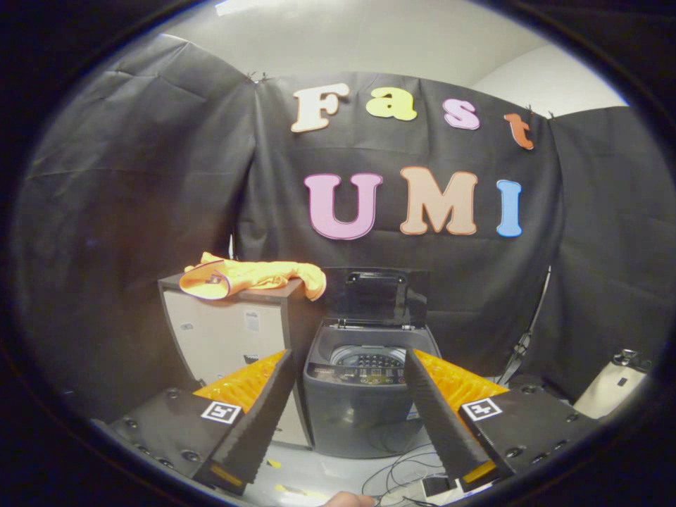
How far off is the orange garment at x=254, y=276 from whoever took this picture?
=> 0.483 m
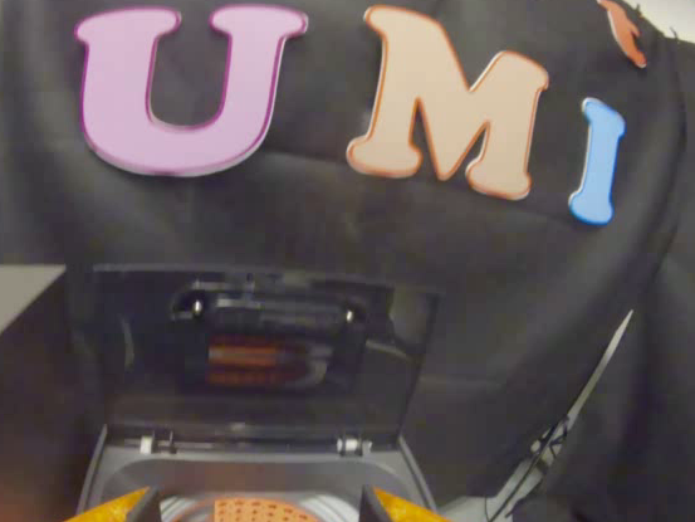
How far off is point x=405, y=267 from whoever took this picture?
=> 0.631 m
